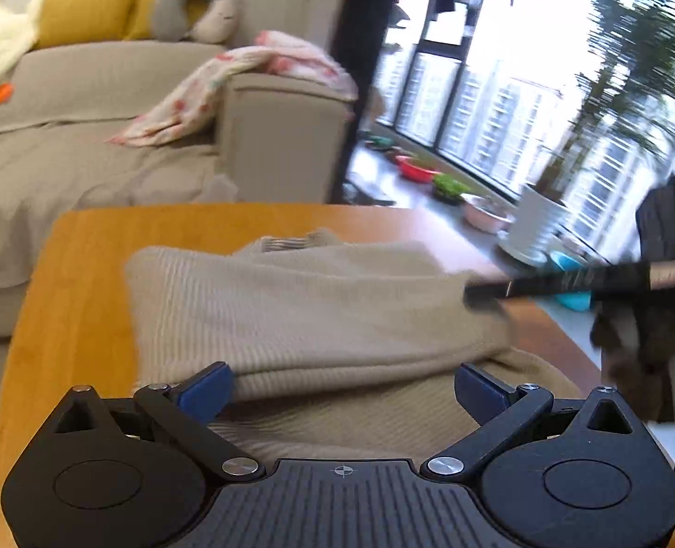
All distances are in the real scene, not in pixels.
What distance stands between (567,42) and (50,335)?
2.474 m

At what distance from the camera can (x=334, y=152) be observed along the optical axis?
694 millimetres

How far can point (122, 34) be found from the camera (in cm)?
81.2

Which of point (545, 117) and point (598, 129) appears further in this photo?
point (545, 117)

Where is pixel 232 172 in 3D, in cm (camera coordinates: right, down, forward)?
(-20.0, -19.4, 62.9)

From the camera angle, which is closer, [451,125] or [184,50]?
[184,50]

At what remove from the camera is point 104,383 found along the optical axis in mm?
167

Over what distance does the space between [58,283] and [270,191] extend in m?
0.506

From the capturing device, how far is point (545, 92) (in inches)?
68.89

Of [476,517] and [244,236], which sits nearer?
[476,517]

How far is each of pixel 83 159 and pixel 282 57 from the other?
47.8 centimetres

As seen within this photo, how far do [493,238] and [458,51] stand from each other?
159.6 centimetres

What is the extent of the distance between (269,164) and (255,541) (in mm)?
668

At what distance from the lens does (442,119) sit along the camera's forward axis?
258.3 cm

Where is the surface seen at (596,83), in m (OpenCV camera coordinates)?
(1.292, -0.970, 1.192)

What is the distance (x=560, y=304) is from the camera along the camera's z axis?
1476mm

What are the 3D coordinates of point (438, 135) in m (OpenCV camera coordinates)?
(0.832, -1.148, 2.647)

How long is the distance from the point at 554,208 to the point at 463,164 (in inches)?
44.57

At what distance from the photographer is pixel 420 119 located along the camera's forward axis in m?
2.844

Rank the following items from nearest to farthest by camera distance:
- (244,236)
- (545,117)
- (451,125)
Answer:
(244,236) < (545,117) < (451,125)

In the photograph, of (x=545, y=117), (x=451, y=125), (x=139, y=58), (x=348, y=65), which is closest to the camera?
(x=139, y=58)

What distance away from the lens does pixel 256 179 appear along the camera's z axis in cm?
65.3

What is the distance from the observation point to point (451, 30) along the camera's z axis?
7.239ft
